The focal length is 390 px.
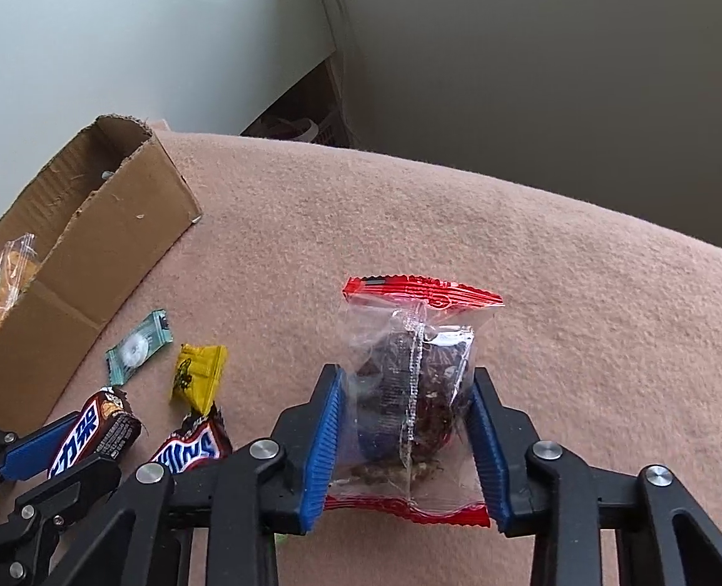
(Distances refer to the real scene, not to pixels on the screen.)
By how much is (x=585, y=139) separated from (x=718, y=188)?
0.852ft

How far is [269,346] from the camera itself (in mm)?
163

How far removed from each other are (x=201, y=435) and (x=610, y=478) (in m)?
0.137

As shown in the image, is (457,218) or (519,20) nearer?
(457,218)

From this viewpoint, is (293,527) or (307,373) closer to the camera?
(293,527)

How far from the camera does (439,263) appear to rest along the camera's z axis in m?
0.165

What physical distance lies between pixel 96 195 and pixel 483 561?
229 mm

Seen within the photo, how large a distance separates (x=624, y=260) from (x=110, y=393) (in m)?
0.236

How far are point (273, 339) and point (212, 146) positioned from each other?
0.598 feet

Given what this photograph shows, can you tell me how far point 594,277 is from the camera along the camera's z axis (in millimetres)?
142

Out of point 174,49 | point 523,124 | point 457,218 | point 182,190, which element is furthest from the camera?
point 523,124

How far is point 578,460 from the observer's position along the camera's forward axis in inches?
2.70

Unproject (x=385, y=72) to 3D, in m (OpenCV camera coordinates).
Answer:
(0.036, -0.399, 0.617)

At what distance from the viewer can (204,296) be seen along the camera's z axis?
18.7 centimetres

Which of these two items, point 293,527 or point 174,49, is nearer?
point 293,527

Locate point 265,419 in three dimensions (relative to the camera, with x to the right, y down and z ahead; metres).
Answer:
(-0.039, 0.051, 0.146)

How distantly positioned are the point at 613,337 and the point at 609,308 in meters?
0.013

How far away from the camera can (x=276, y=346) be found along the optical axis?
0.533 ft

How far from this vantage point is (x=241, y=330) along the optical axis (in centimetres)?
17.1

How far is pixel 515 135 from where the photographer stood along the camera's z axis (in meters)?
0.585

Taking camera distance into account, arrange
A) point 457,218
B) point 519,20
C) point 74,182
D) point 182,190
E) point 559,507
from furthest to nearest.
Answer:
point 519,20 → point 74,182 → point 182,190 → point 457,218 → point 559,507

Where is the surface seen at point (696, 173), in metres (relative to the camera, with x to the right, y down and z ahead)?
(0.536, -0.192, 0.423)

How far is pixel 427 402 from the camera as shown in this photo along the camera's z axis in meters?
0.097
